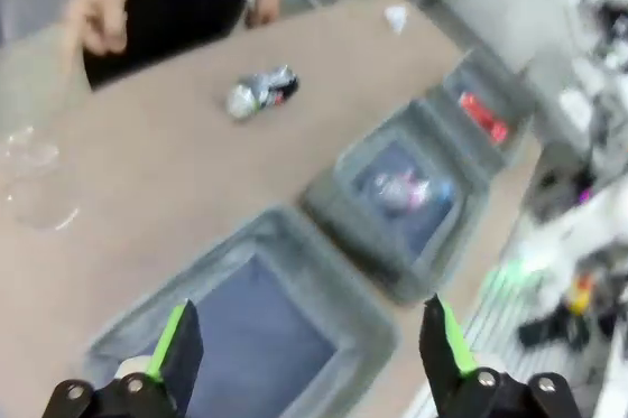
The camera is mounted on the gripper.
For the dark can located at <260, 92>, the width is 51mm.
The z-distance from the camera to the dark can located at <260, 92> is 567mm.
